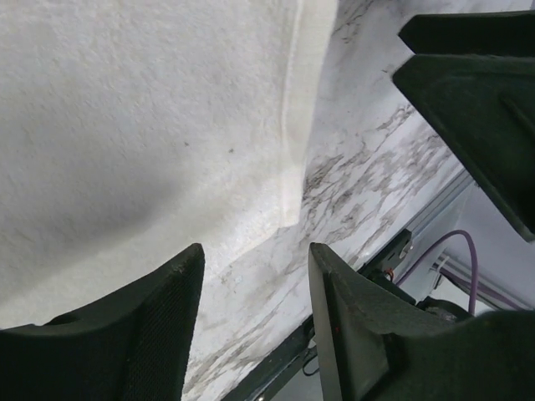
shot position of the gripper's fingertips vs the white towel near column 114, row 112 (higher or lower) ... lower
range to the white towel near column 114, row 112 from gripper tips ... 3 inches
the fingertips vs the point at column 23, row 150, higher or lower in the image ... lower
